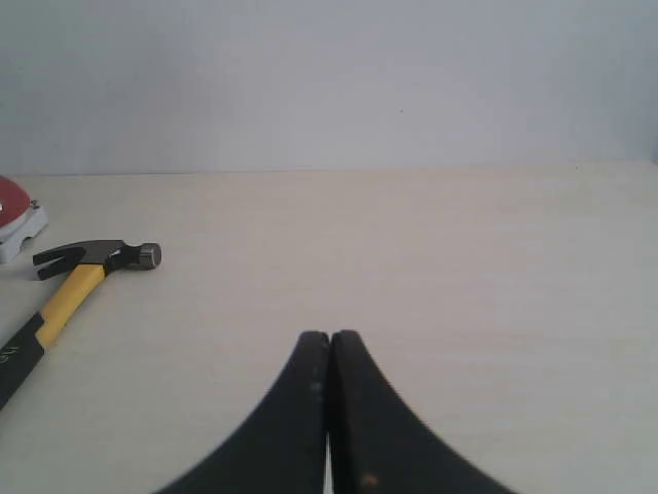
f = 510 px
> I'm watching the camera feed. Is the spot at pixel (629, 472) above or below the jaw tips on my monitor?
below
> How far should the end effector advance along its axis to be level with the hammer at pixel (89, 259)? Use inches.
13.2 inches
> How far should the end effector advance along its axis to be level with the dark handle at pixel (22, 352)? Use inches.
8.7 inches
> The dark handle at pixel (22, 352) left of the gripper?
yes
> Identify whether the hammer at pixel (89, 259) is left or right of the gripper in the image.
left
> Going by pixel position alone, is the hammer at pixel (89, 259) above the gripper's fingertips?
yes
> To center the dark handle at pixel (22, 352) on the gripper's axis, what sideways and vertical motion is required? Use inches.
8.7 inches left, 5.7 inches down
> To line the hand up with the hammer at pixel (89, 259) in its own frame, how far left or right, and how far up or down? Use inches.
8.5 inches left, 4.8 inches down
